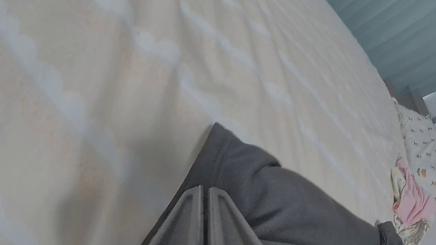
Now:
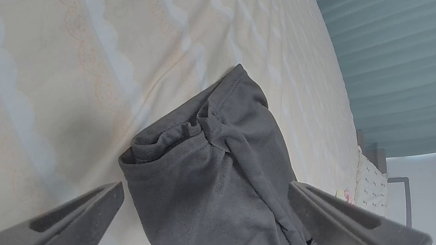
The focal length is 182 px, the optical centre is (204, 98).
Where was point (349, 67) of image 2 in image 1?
[353, 19]
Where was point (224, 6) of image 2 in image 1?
[158, 40]
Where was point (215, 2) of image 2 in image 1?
[139, 41]
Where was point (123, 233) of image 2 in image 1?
out of view
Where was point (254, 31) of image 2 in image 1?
[227, 48]
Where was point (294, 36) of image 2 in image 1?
[286, 19]
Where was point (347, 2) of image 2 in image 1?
out of view
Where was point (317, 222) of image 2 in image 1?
on the gripper
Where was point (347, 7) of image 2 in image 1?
out of view
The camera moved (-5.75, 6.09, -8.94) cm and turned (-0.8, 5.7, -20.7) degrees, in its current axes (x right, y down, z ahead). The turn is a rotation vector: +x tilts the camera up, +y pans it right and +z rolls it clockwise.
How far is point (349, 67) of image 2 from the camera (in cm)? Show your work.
Match in image 1: (353, 19)
Lens distortion: too large to triangulate
Depth by eye ≈ 126.0 cm
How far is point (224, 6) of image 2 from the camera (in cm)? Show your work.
Match in image 1: (158, 40)
Lens distortion: too large to triangulate
Depth by eye ≈ 22.6 cm
